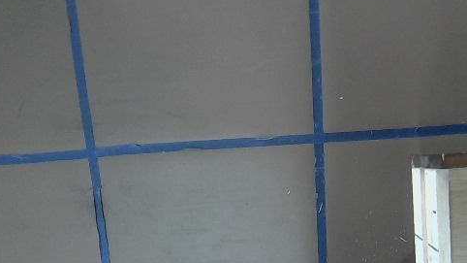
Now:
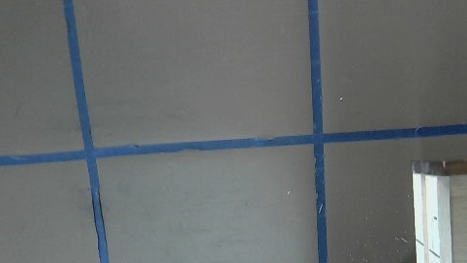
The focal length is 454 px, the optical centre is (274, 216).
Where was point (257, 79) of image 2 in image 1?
[257, 79]
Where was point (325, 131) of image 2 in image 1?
[325, 130]
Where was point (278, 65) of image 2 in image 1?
[278, 65]
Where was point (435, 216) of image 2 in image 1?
[434, 210]
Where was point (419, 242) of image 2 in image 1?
[418, 237]
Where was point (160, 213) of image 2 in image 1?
[161, 212]
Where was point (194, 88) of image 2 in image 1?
[195, 88]
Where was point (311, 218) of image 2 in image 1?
[311, 217]
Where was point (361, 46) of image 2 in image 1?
[361, 46]
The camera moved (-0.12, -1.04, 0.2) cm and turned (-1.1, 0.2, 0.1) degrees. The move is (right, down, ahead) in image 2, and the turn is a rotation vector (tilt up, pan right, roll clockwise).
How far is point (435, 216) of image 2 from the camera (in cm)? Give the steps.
In image 1: (434, 210)
Lens distortion: small
Corrected for the turn = (434, 210) rotated by (1.1, -0.2, -0.1) degrees = (432, 201)
Disparity in y = 201 - 216 = -15 px
Pixels from centre = 201 - 216 = -15 px
Depth = (focal length · move down - pixels from centre · move ahead) / disparity = (454 · (-1.04) - (-15) · 0.2) / (-15) = (-472.16 - (-3)) / (-15) = -469.16 / (-15) = 31.3 cm
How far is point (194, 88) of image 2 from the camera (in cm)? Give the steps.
In image 1: (195, 88)
Lens distortion: small
Corrected for the turn = (195, 88) rotated by (1.1, -0.2, -0.1) degrees = (193, 79)
Disparity in y = 79 - 88 = -9 px, too small to triangulate
Depth by eye ≈ 46.0 cm
